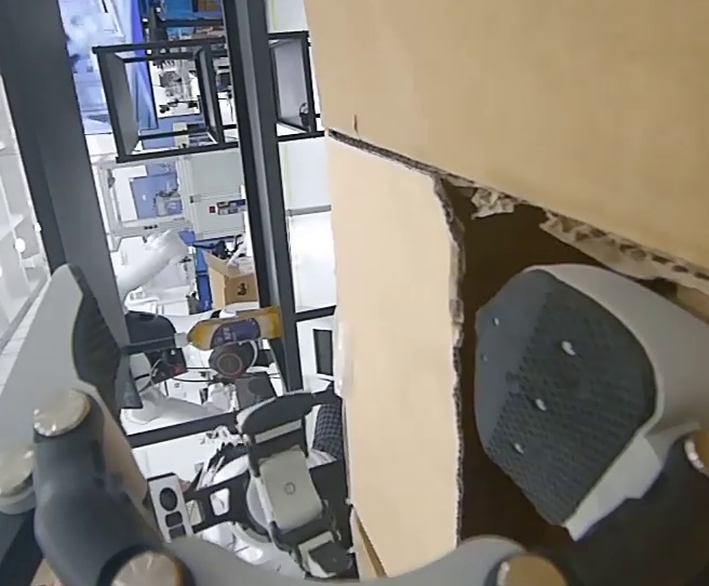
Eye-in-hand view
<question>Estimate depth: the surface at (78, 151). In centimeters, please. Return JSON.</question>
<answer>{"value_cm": 87}</answer>
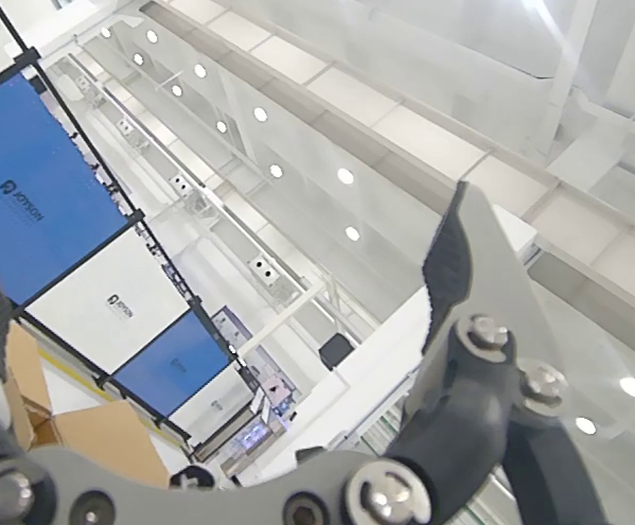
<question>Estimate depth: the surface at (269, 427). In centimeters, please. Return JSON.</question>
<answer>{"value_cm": 683}</answer>
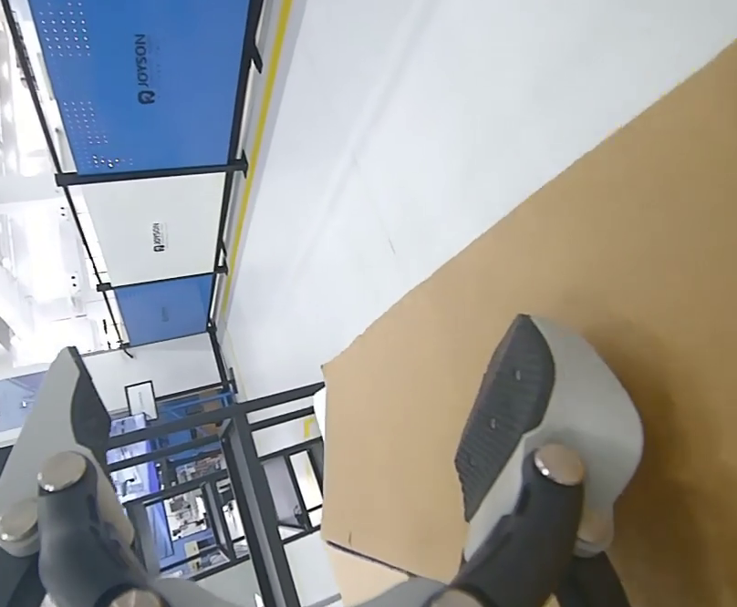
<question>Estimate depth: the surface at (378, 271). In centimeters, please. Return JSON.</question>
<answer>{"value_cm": 179}</answer>
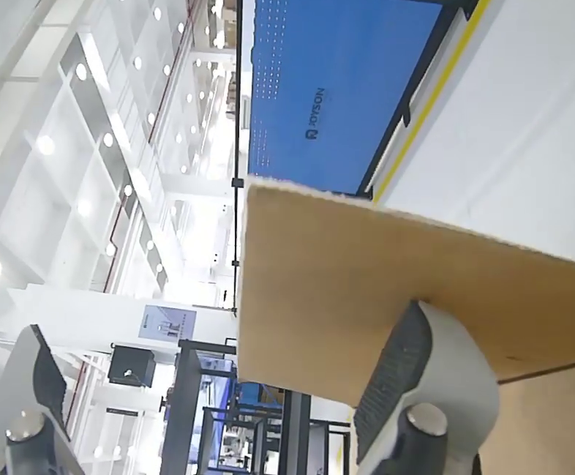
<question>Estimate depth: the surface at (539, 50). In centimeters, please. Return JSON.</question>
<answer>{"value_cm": 146}</answer>
